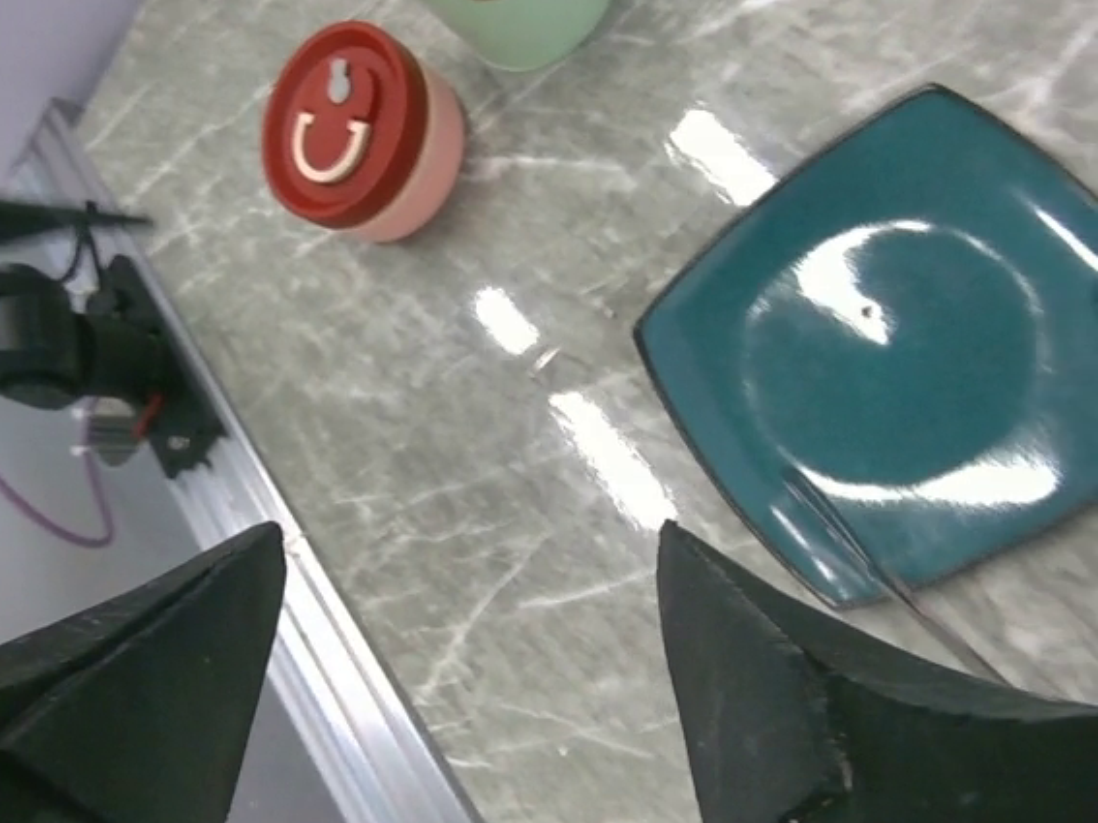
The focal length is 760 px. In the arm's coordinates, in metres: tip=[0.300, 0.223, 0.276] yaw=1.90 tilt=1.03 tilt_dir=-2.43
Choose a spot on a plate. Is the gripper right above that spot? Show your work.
Plate: at (880, 337)
Going straight down, the gripper lands at: (759, 510)
Error right in the image: about 0.053 m
Error up in the image: about 0.077 m
Image right, in the arm's axes = (cos(yaw), sin(yaw)) = (cos(1.90), sin(1.90)) = (-0.323, 0.946)
Image up, in the arm's axes = (-sin(yaw), cos(yaw)) = (-0.946, -0.323)
Move = error right * image right + error up * image up = 0.053 * (-0.323, 0.946) + 0.077 * (-0.946, -0.323) = (-0.090, 0.025) m
New position = tip + move = (0.300, 0.223) + (-0.090, 0.025) = (0.210, 0.248) m
Distance to move = sqrt((-0.090)^2 + 0.025^2) = 0.093 m
Lined up (within 0.02 m)? 0.093 >= 0.02, so no
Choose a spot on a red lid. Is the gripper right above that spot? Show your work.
Red lid: at (347, 109)
Going straight down, the gripper lands at: (759, 510)
Error right in the image: about -0.213 m
Error up in the image: about 0.226 m
Image right, in the arm's axes = (cos(yaw), sin(yaw)) = (cos(1.90), sin(1.90)) = (-0.323, 0.946)
Image up, in the arm's axes = (-sin(yaw), cos(yaw)) = (-0.946, -0.323)
Move = error right * image right + error up * image up = -0.213 * (-0.323, 0.946) + 0.226 * (-0.946, -0.323) = (-0.145, -0.274) m
New position = tip + move = (0.300, 0.223) + (-0.145, -0.274) = (0.155, -0.051) m
Distance to move = sqrt((-0.145)^2 + (-0.274)^2) = 0.310 m
Lined up (within 0.02 m)? 0.310 >= 0.02, so no
